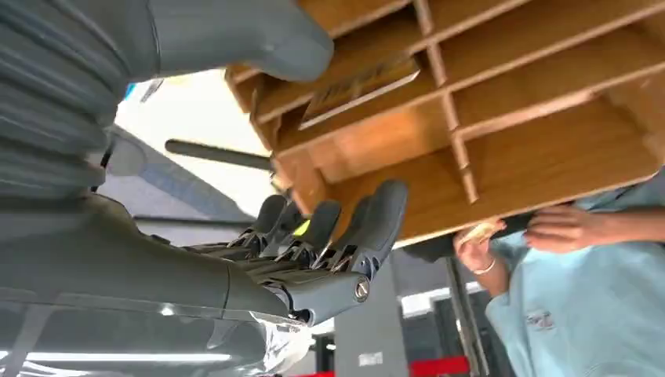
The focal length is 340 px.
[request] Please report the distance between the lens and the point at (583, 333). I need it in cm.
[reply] 62 cm or so.
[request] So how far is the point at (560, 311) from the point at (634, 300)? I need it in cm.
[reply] About 12 cm, straight-line.
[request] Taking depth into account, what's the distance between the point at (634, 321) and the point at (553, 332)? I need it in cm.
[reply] Approximately 13 cm.
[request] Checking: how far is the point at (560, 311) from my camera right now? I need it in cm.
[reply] Somewhere near 66 cm.
